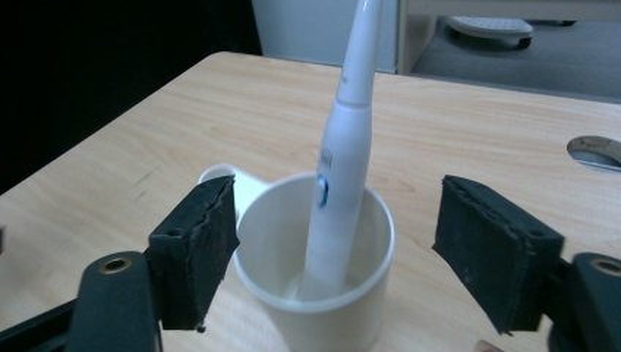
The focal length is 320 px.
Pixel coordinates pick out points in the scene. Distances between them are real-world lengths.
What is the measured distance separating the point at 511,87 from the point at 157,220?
56.38 inches

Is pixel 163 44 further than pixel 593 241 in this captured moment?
Yes

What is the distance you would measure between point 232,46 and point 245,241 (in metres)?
1.416

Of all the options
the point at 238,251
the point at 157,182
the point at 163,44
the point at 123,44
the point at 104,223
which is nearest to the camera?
the point at 238,251

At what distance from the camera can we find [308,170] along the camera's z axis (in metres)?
0.320

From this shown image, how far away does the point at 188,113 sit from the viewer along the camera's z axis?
1.420 feet

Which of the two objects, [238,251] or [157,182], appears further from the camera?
[157,182]

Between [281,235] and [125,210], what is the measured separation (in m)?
0.212

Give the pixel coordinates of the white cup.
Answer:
[322,294]

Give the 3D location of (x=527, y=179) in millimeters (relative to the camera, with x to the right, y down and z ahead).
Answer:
(188, 3, 272)

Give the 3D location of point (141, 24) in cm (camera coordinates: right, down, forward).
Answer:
(-61.4, -55.1, 115.0)

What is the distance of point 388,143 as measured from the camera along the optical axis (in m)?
0.332

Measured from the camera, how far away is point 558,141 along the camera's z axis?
0.298 meters

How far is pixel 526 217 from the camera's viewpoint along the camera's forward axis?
0.235ft

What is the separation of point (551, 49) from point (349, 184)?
1.793 m

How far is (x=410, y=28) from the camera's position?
53.10 inches

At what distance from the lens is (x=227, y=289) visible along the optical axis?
0.240 meters

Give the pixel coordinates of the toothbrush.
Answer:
(344,154)

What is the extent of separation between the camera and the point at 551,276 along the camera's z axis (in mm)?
65
